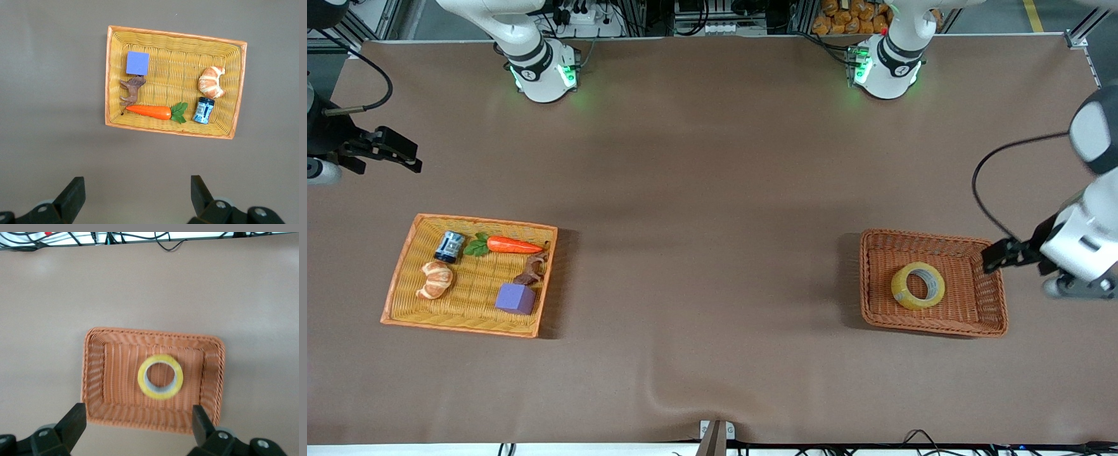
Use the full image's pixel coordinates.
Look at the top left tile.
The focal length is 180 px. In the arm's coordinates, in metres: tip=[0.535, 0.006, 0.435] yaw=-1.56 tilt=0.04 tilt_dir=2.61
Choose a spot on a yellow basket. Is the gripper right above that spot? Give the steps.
Yellow basket: pixel (177, 35)
Going straight down, the gripper lands at: (148, 112)
Error right in the picture ≈ 0.082 m
Error up in the picture ≈ 0.218 m
Picture right, in the arm's axes = (cos(yaw), sin(yaw)) = (cos(-1.56), sin(-1.56)) = (0.011, -1.000)
Picture up, in the arm's axes = (-sin(yaw), cos(yaw)) = (1.000, 0.011)
Move = error right × picture right + error up × picture up = 0.082 × (0.011, -1.000) + 0.218 × (1.000, 0.011) = (0.219, -0.080) m
Target = tip + move = (0.535, 0.006) + (0.219, -0.080) = (0.754, -0.074) m
Length of the move = √(0.219² + (-0.080)²) = 0.233 m
Lined up (within 0.02 m)? 0.233 ≥ 0.02, so no
